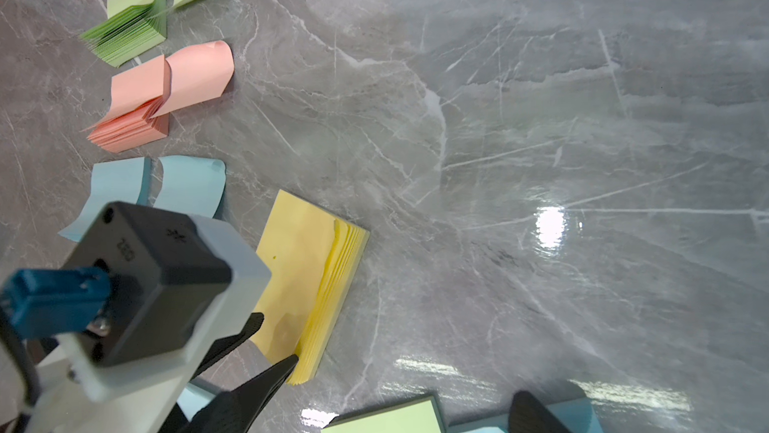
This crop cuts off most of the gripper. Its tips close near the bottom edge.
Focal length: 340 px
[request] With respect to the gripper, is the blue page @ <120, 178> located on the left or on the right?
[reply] left
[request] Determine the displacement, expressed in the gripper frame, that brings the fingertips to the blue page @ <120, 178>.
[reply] left by 0.247 m, down by 0.024 m, forward by 0.240 m
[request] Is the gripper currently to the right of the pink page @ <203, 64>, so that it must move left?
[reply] yes
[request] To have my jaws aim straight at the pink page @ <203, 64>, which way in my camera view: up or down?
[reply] up
